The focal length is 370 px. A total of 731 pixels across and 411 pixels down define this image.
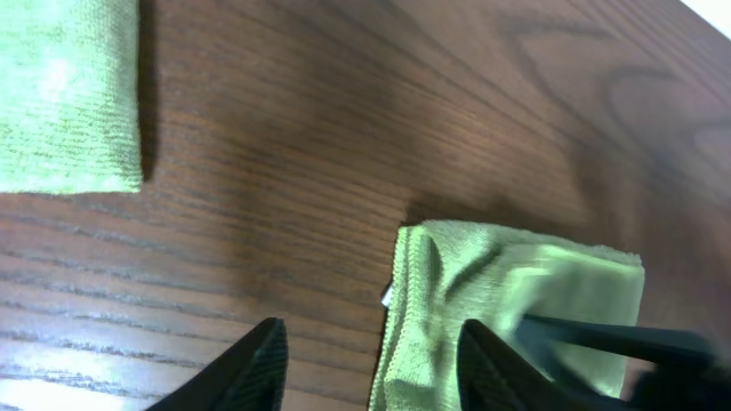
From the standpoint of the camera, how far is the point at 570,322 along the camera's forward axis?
0.170m

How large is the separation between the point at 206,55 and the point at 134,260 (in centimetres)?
9.0

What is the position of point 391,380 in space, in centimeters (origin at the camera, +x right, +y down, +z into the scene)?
(1.1, 8.5, 18.1)

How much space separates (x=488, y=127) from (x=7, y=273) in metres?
0.229

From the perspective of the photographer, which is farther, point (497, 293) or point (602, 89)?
point (602, 89)

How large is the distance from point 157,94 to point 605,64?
0.288 m

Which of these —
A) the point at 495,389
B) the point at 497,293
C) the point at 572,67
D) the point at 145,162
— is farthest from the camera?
the point at 572,67

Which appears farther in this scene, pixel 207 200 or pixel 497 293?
pixel 497 293

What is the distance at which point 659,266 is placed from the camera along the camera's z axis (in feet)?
0.949

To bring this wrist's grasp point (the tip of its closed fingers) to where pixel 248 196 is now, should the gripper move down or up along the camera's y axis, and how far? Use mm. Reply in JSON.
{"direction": "up", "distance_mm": 38}

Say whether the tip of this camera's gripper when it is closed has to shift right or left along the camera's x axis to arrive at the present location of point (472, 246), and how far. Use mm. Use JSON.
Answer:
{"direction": "right", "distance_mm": 53}

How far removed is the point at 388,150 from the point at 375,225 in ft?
0.130

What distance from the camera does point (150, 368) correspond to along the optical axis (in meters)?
0.147

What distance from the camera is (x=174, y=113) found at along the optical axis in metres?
0.152

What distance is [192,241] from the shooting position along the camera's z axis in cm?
15.4

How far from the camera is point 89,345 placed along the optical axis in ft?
0.457

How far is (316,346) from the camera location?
0.578 ft

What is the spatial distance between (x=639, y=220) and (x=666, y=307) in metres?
0.078

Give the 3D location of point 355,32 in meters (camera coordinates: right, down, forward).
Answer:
(-0.006, -0.087, 0.186)

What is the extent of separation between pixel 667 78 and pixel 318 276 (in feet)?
1.058

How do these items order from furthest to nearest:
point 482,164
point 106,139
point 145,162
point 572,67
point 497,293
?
point 572,67
point 482,164
point 497,293
point 145,162
point 106,139

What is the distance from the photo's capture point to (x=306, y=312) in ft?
0.572

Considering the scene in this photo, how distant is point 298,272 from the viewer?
0.173 meters

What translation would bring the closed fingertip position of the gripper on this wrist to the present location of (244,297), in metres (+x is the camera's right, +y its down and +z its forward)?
(-0.053, 0.006, 0.068)

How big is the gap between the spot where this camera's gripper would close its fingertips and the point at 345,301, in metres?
0.088

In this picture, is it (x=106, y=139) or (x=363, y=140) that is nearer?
(x=106, y=139)

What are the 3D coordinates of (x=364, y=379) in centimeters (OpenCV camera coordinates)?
(-0.2, 8.7, 18.6)
